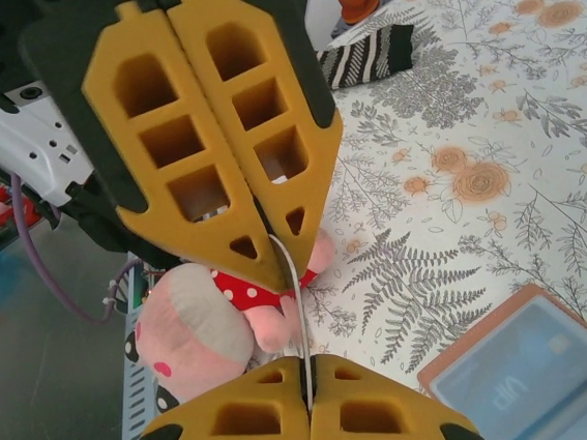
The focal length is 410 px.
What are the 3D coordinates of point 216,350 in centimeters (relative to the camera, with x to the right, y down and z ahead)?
(-5.9, 10.0, 31.3)

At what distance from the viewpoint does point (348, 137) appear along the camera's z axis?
46.5 centimetres

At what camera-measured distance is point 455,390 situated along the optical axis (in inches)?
10.06

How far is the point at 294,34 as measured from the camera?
0.285ft

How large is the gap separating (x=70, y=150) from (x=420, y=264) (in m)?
0.315

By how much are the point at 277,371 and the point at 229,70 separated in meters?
0.066

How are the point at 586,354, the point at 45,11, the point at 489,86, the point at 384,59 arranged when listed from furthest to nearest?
the point at 384,59 → the point at 489,86 → the point at 586,354 → the point at 45,11

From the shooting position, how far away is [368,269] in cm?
35.1

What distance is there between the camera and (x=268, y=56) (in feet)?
0.281

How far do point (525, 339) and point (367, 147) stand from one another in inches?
9.95

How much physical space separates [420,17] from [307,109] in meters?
0.531

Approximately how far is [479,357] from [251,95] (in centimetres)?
24.5

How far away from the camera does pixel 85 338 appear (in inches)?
19.31

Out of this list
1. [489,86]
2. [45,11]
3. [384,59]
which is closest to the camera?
[45,11]

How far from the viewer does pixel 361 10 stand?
67.0 cm

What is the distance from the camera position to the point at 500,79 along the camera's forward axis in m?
0.400

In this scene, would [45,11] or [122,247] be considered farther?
[122,247]

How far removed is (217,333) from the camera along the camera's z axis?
0.316 m

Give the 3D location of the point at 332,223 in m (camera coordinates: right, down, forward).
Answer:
(0.039, 0.003, 0.402)

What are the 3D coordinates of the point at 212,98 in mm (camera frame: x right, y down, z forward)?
(-16, -25, 84)

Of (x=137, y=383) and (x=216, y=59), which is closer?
(x=216, y=59)

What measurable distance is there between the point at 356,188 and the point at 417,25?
266mm

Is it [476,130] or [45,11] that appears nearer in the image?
[45,11]
